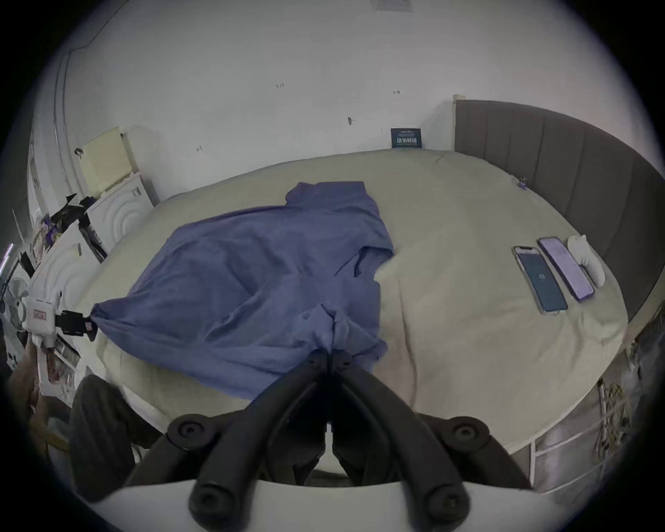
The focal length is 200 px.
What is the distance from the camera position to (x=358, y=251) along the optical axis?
1.005ft

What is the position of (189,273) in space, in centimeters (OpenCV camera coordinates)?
(-27.5, 1.4, 31.4)

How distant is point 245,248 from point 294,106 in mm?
943

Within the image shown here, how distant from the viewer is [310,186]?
0.469 m

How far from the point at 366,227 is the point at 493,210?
12.08 inches

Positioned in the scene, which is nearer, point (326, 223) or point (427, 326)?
point (427, 326)

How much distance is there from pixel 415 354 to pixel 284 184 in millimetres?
664

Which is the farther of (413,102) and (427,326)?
(413,102)

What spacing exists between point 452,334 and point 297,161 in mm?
1076

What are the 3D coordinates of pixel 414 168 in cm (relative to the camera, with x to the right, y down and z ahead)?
(28.6, -34.2, 59.3)

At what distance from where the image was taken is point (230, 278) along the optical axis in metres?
0.301

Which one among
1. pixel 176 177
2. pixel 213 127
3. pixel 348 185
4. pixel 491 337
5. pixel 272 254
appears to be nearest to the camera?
pixel 491 337

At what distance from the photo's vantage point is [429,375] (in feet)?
0.542

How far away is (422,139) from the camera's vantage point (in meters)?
0.887

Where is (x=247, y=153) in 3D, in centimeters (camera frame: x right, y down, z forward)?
(-50.9, -67.9, 99.0)

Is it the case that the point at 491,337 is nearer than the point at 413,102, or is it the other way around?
the point at 491,337

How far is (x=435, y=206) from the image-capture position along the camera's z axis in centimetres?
37.9

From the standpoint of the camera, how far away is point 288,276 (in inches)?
11.34

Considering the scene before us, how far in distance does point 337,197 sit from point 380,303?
0.946 ft

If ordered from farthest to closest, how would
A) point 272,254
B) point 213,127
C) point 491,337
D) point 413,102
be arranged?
point 213,127
point 413,102
point 272,254
point 491,337

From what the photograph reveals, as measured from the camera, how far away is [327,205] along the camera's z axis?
422 mm

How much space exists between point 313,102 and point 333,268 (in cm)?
101.1

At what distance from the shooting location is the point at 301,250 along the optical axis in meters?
0.330
